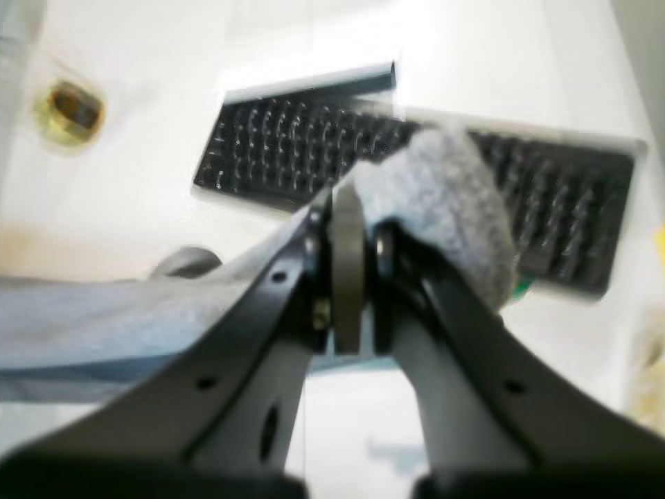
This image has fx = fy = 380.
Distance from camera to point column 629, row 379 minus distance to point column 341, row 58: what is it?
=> I'd say -15.9 centimetres.
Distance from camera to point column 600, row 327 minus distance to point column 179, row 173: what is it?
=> I'd say -16.3 centimetres.
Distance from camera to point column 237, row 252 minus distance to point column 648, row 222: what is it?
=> I'd say 10.5 centimetres.
